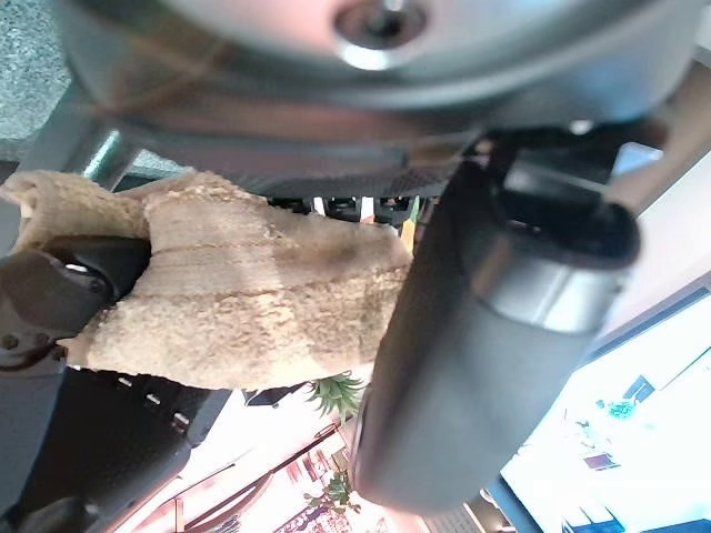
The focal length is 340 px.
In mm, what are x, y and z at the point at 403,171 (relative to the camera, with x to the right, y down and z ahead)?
(7, -21, 64)

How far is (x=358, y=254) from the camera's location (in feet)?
0.35

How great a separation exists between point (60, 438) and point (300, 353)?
127 millimetres

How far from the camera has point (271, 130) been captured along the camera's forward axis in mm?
54

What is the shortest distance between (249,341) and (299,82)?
0.07 m

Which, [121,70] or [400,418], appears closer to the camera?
[121,70]

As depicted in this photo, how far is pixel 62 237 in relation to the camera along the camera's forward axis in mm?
118

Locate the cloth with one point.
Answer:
(246, 289)

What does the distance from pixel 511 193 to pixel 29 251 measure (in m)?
0.15

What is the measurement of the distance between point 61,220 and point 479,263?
0.14 meters

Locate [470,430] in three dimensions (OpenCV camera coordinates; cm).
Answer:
(2.1, 3.0, 6.9)

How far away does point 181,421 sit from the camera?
16.9 cm

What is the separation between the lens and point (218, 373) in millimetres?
101

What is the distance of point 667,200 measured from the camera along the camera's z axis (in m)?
0.90

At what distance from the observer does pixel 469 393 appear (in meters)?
0.06

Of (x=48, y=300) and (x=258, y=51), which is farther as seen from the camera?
(x=48, y=300)

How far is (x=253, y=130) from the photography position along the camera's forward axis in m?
0.06
